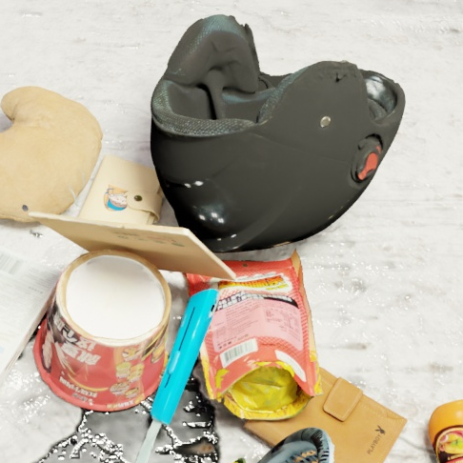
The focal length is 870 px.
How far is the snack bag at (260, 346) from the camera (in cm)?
89.1
